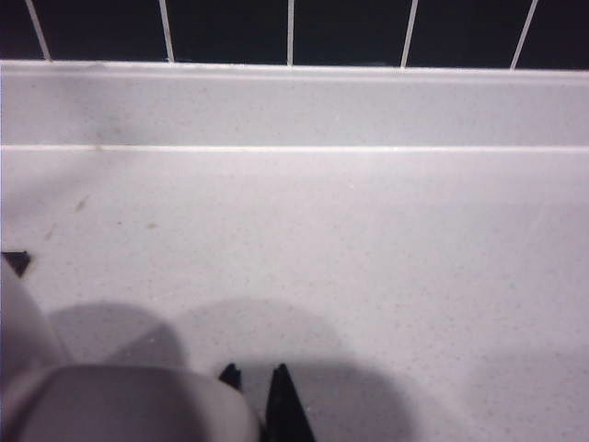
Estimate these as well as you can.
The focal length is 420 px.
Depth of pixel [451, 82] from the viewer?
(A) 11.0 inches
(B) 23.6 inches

A

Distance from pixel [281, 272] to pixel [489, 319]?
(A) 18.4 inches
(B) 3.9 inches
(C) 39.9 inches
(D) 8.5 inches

B

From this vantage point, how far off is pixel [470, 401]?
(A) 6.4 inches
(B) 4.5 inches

A

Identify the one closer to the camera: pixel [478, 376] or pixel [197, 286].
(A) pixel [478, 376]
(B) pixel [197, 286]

A

